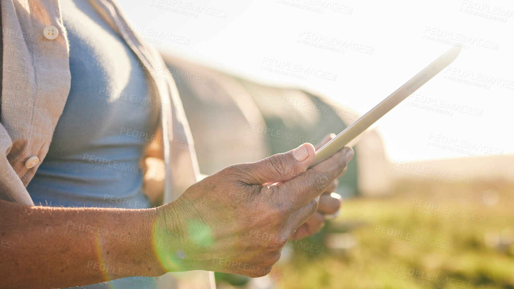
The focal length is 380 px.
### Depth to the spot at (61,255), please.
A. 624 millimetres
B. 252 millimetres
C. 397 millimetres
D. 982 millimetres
B.

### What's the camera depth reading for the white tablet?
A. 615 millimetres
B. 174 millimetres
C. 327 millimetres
C.

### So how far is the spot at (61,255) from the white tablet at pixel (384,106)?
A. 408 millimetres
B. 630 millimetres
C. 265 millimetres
C.

